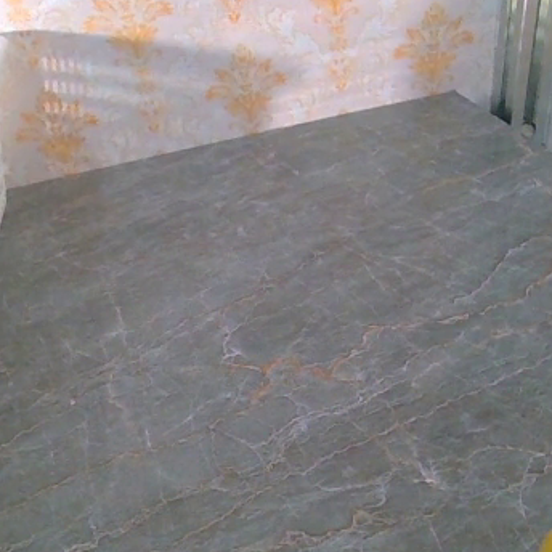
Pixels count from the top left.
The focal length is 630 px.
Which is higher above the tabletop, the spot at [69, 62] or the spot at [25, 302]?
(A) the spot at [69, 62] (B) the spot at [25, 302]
A
